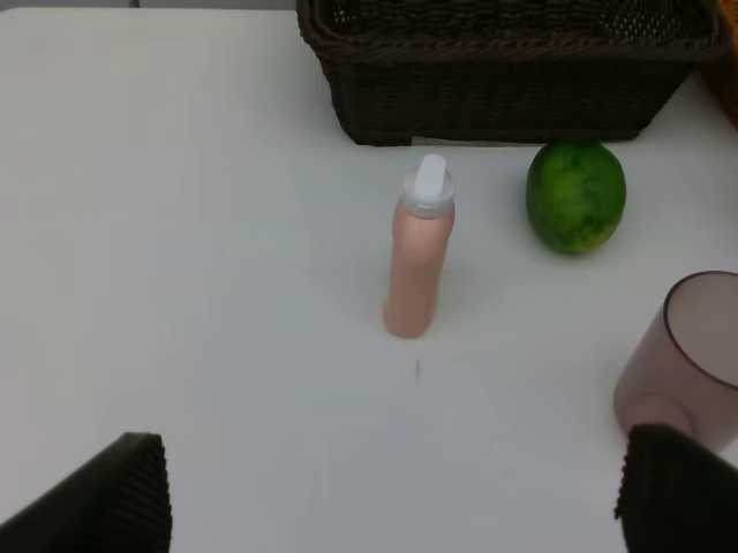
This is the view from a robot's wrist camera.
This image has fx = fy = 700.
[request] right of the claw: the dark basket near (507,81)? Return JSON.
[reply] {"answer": true}
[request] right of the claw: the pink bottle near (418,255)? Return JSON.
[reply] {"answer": true}
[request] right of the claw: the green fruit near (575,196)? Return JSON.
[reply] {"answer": true}
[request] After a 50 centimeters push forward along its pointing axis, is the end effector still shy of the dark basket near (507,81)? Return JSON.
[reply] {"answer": false}
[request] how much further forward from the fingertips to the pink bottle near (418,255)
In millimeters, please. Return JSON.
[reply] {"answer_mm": 242}
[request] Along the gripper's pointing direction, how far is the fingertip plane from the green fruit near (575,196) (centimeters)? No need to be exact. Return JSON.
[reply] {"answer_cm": 32}
